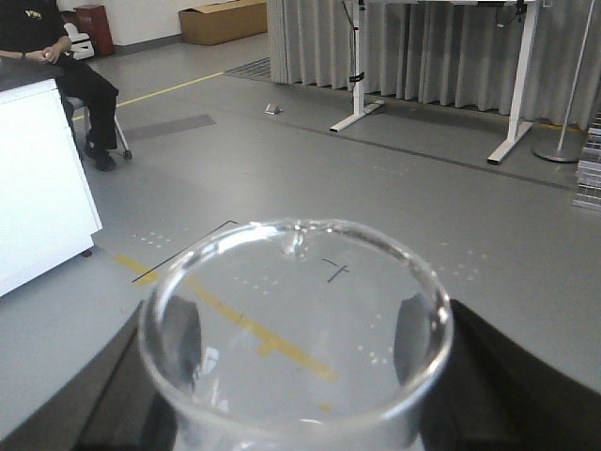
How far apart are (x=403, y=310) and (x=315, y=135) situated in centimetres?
304.2

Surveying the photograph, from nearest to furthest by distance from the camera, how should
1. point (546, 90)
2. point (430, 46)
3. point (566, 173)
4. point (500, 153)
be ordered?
point (566, 173) < point (500, 153) < point (546, 90) < point (430, 46)

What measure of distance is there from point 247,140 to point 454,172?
1356 millimetres

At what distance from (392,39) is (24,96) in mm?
2555

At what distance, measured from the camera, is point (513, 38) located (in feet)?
9.59

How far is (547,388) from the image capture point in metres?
0.08

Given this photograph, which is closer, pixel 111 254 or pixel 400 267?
pixel 400 267

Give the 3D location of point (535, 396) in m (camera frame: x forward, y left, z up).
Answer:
(0.077, -0.039, -0.031)

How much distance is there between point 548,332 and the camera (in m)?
1.52

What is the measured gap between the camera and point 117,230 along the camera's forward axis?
87.30 inches

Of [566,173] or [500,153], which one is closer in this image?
[566,173]

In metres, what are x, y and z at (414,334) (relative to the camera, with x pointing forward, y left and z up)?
(0.104, -0.026, -0.028)

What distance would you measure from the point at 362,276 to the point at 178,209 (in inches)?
91.34

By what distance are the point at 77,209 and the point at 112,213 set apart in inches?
16.77

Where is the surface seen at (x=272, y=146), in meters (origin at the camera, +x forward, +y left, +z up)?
(2.994, 0.175, 0.417)

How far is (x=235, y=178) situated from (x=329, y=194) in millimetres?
571

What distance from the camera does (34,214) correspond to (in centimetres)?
180.0

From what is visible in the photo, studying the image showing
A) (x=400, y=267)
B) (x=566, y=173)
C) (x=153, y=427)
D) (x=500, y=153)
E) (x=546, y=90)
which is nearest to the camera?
(x=153, y=427)

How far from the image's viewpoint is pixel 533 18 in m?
2.42

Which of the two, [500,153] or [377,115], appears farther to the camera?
[377,115]

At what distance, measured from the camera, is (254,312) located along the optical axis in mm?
117

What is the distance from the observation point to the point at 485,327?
100mm

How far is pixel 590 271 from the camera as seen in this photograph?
1767 mm
